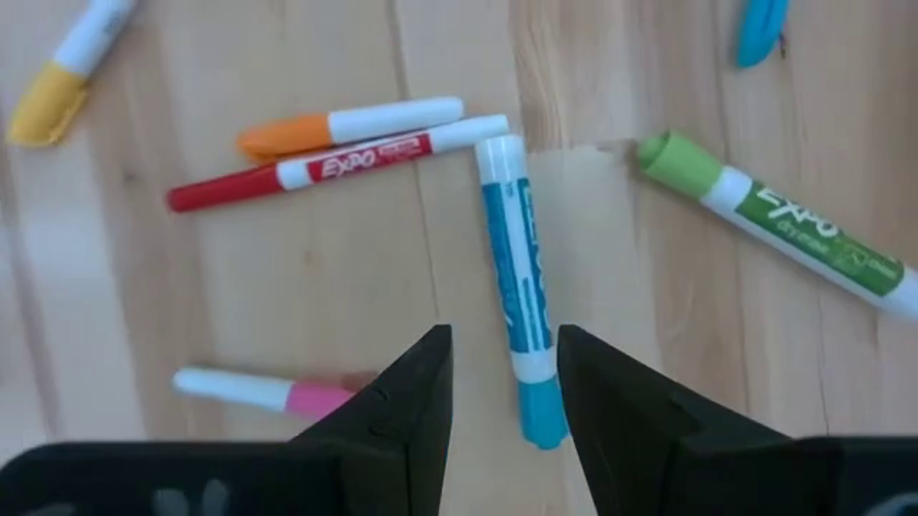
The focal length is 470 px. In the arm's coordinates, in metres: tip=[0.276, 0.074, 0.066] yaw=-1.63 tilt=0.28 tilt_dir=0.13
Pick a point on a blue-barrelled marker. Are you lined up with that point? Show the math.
Blue-barrelled marker: pixel (517, 288)
Going straight down, the gripper lands at: (498, 294)
Gap right in the picture: about 0.007 m
Gap up in the picture: about 0.002 m
Picture right, in the arm's axes = (cos(yaw), sin(yaw)) = (cos(-1.63), sin(-1.63)) = (-0.059, -0.998)
Picture up, in the arm's axes = (-sin(yaw), cos(yaw)) = (0.998, -0.059)
Move = gap right * picture right + gap up * picture up = 0.007 * (-0.059, -0.998) + 0.002 * (0.998, -0.059) = (0.002, -0.007) m
New position = tip + move = (0.276, 0.074) + (0.002, -0.007) = (0.278, 0.067) m
Distance to move = sqrt(0.002^2 + (-0.007)^2) = 0.007 m
Lined up (within 0.02 m)? 0.007 < 0.02, so yes
